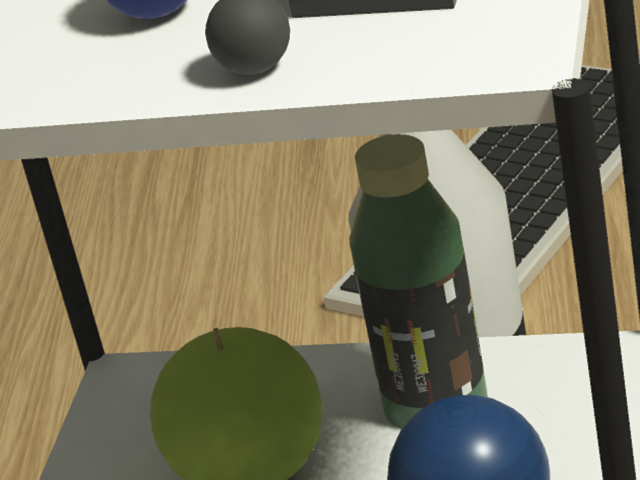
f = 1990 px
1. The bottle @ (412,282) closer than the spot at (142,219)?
yes
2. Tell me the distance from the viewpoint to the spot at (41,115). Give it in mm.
about 687 mm
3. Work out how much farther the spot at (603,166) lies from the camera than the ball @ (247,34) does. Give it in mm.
about 852 mm
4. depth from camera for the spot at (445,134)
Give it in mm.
about 1068 mm
